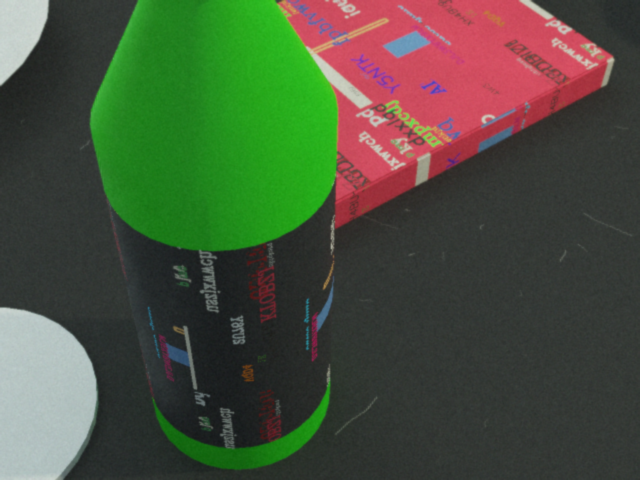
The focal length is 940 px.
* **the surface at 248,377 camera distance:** 288 mm.
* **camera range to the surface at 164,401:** 315 mm.
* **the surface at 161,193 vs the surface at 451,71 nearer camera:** The surface at 161,193.
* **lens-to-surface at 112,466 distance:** 331 mm.
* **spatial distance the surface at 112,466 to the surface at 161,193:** 141 mm.
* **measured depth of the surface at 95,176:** 427 mm.
